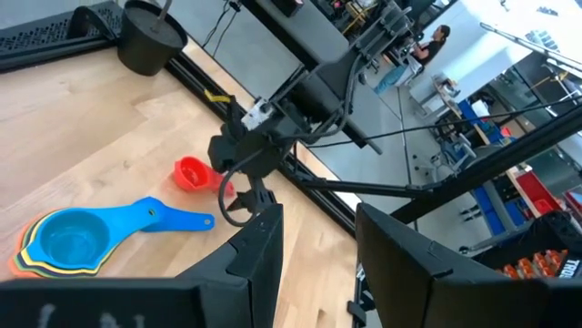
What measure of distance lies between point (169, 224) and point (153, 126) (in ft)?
0.655

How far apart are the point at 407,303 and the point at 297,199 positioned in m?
0.652

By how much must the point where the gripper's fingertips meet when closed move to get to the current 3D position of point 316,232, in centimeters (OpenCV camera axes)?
(4.5, 13.6, 58.7)

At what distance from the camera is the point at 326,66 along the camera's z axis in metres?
0.415

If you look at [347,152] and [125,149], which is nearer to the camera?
[125,149]

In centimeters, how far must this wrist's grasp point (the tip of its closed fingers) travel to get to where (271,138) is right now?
27.3

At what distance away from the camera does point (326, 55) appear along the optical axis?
42.06 inches

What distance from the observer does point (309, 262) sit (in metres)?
0.623

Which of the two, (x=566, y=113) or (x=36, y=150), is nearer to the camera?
(x=36, y=150)

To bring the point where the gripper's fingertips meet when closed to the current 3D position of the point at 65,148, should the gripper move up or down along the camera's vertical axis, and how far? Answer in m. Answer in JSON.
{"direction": "up", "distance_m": 0.046}

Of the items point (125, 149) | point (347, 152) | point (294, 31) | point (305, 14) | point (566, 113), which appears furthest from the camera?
point (347, 152)

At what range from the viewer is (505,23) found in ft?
14.734

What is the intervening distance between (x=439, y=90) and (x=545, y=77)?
58.43 inches

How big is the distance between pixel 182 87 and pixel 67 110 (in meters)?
0.253

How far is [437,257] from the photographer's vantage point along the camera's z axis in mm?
65

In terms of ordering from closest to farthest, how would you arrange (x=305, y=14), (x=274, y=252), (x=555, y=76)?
1. (x=274, y=252)
2. (x=305, y=14)
3. (x=555, y=76)

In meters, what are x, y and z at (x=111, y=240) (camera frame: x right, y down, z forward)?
(-0.204, 0.082, 0.327)

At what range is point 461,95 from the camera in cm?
522.9

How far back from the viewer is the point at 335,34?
1.356 m

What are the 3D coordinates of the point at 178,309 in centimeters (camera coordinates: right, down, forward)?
(-1.4, 1.7, 3.6)

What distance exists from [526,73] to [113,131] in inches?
231.41

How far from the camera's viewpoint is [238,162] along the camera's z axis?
393mm

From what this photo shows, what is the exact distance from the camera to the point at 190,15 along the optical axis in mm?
2647

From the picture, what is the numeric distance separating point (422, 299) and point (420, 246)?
0.013 meters

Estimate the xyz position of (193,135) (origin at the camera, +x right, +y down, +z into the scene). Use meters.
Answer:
(-0.204, -0.064, 0.601)

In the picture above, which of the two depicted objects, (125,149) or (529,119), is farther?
(529,119)

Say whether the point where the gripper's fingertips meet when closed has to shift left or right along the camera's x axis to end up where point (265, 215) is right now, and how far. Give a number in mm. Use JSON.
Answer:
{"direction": "left", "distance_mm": 19}
